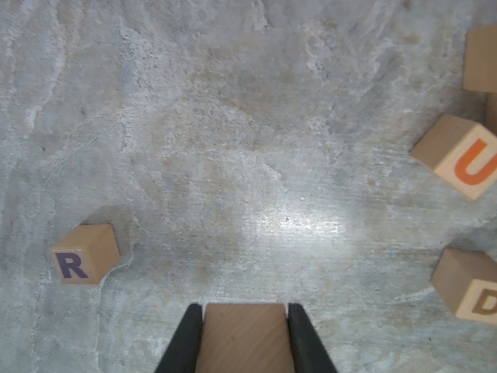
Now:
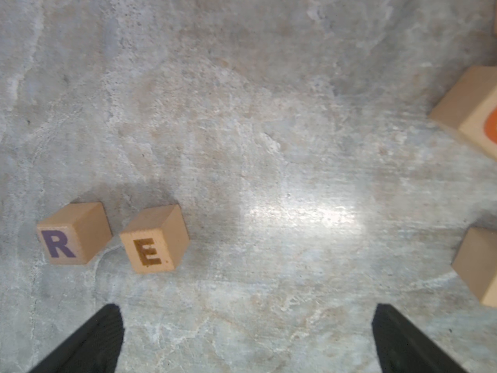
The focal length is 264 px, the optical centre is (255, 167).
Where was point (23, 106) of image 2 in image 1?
[39, 135]
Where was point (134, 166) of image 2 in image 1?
[144, 192]
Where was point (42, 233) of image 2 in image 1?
[56, 255]
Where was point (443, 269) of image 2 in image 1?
[423, 285]
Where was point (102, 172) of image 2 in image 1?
[113, 196]
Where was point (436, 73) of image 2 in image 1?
[415, 118]
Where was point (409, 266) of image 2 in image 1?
[394, 282]
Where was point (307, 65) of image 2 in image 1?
[306, 107]
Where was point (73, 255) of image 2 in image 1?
[85, 276]
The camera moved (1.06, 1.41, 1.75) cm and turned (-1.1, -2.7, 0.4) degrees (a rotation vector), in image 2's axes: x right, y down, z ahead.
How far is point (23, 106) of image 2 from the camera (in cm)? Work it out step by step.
In image 1: (39, 135)
Lens distortion: small
Without the rotation = (39, 135) rotated by (1.1, 2.7, -0.4) degrees = (58, 133)
Parallax in x = 58 - 23 = 35 px
Pixels from centre = 58 - 255 = -197 px
Depth = (focal length · move right - pixels from centre · move ahead) / parallax = (264 · 1.06 - (-197) · 1.75) / 35 = (279.84 - (-344.75)) / 35 = 624.59 / 35 = 17.8 cm
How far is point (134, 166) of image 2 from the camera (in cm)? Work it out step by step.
In image 1: (144, 192)
Lens distortion: small
Without the rotation = (144, 192) rotated by (1.1, 2.7, -0.4) degrees = (159, 187)
Parallax in x = 159 - 134 = 25 px
Pixels from centre = 159 - 255 = -96 px
Depth = (focal length · move right - pixels from centre · move ahead) / parallax = (264 · 1.06 - (-96) · 1.75) / 25 = (279.84 - (-168)) / 25 = 447.84 / 25 = 17.9 cm
